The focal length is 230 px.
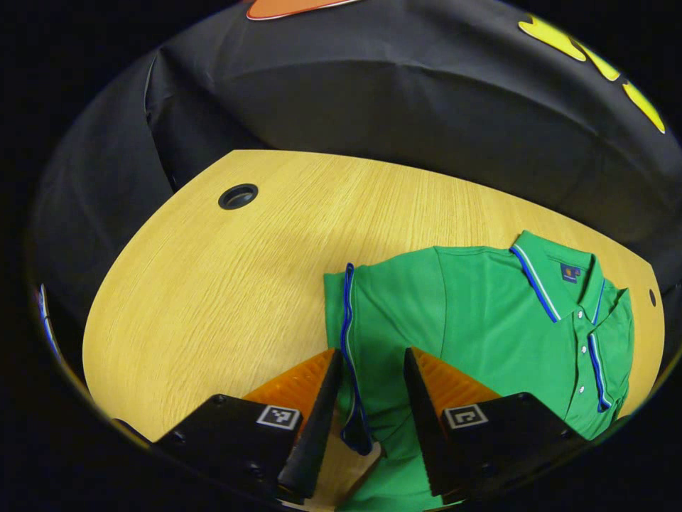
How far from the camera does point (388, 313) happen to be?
0.527 ft

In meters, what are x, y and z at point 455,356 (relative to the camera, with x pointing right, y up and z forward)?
(0.080, -0.084, 0.134)

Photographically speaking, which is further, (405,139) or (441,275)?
(405,139)

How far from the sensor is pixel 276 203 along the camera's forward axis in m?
0.249

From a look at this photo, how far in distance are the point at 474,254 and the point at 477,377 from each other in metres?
0.130

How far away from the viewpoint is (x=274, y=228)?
0.224 m

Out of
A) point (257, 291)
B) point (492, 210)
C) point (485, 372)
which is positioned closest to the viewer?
point (485, 372)

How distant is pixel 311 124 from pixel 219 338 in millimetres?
320

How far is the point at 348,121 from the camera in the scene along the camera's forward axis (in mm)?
264

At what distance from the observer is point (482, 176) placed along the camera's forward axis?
26.3 cm

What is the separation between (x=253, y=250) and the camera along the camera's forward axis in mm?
207

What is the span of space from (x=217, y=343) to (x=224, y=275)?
70 mm

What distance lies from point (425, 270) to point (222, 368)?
0.629 ft

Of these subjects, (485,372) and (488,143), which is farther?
(488,143)

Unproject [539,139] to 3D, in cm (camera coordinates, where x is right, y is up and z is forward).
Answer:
(24.9, 18.2, 17.2)

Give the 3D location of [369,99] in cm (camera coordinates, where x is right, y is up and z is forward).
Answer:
(2.5, 22.9, 22.6)

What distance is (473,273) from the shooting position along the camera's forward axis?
17.9cm

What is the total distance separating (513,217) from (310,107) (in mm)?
327

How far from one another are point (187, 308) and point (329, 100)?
320mm

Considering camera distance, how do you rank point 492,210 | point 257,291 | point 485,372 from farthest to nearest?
point 492,210
point 257,291
point 485,372

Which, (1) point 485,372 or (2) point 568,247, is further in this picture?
(2) point 568,247

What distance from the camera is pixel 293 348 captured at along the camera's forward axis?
15.0 centimetres

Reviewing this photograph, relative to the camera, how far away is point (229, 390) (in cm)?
12.7
